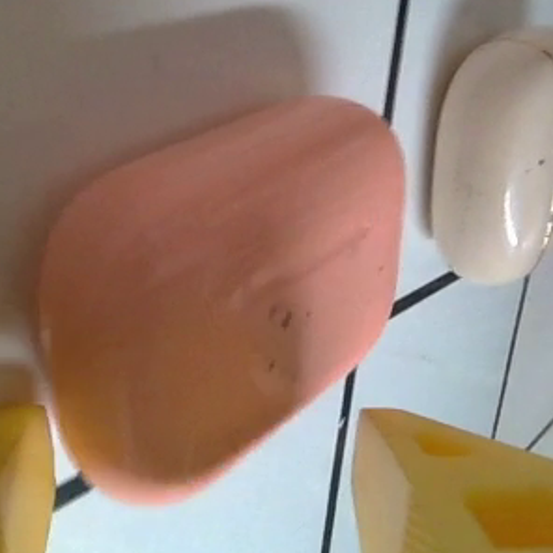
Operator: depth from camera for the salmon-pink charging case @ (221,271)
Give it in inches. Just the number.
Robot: 3.1
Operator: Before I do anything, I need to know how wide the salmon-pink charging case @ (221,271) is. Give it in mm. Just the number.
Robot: 36
